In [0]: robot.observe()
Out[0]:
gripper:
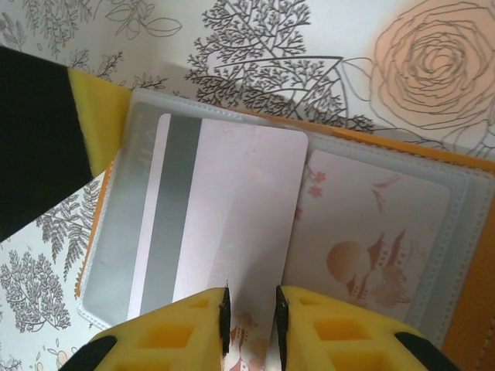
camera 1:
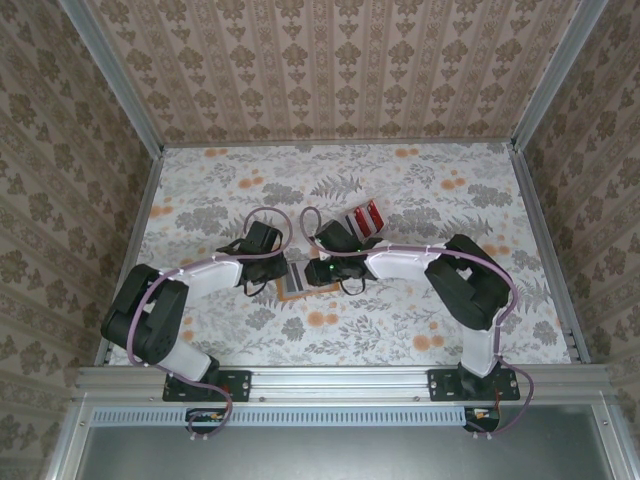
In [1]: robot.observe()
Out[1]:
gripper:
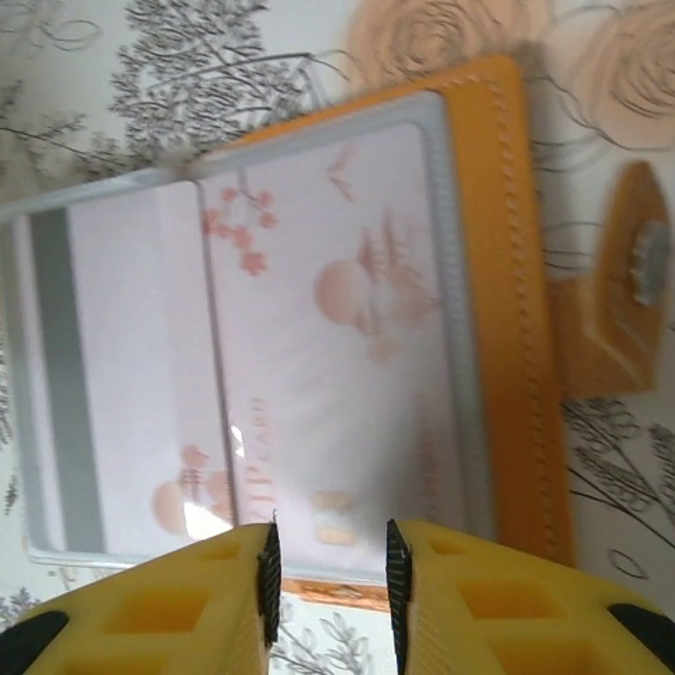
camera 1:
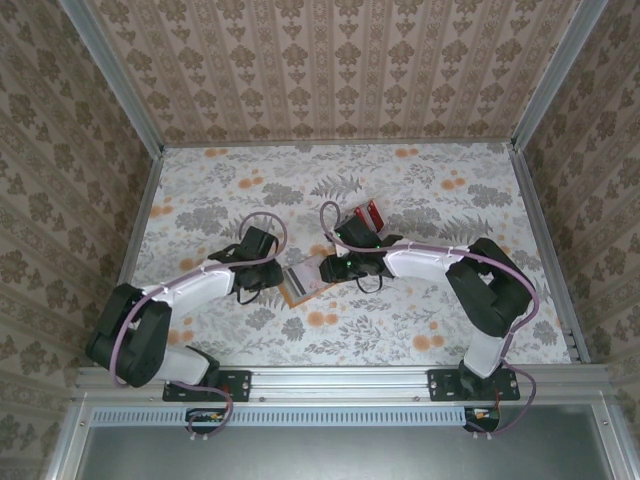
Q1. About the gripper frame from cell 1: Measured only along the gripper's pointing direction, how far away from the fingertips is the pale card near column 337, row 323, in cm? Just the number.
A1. 3.2

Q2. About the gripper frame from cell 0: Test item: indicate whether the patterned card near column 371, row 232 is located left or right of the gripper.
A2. right

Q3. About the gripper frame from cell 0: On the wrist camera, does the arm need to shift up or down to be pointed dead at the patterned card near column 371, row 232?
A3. up

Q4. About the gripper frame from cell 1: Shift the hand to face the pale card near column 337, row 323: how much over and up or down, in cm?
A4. right by 0.1, up by 2.7

